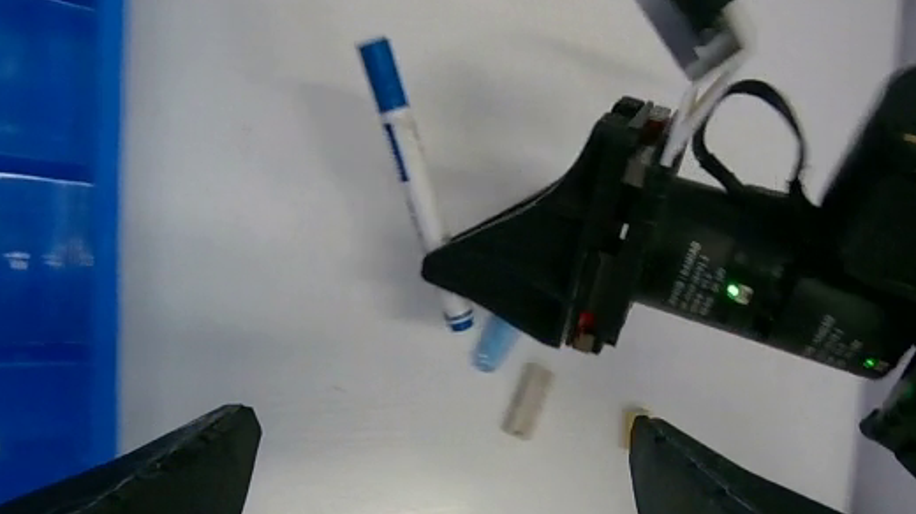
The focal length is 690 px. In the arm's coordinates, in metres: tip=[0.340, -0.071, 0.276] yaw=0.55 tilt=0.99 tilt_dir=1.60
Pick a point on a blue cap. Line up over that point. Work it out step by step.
Blue cap: pixel (379, 60)
Where the gripper would land: (154, 348)
Offset right in the image ≈ 0.072 m
Offset up in the image ≈ 0.132 m
Image right, in the arm's axes = (cos(yaw), sin(yaw)) = (cos(0.55), sin(0.55)) = (0.853, 0.523)
Image up, in the arm's axes = (-sin(yaw), cos(yaw)) = (-0.523, 0.853)
Move = offset right × image right + offset up × image up = 0.072 × (0.853, 0.523) + 0.132 × (-0.523, 0.853) = (-0.008, 0.150) m
New position = tip + move = (0.340, -0.071) + (-0.008, 0.150) = (0.332, 0.079) m
Length of the move = √((-0.008)² + 0.150²) = 0.150 m
Lined up before moving (within 0.02 m)? 0.150 ≥ 0.02, so no
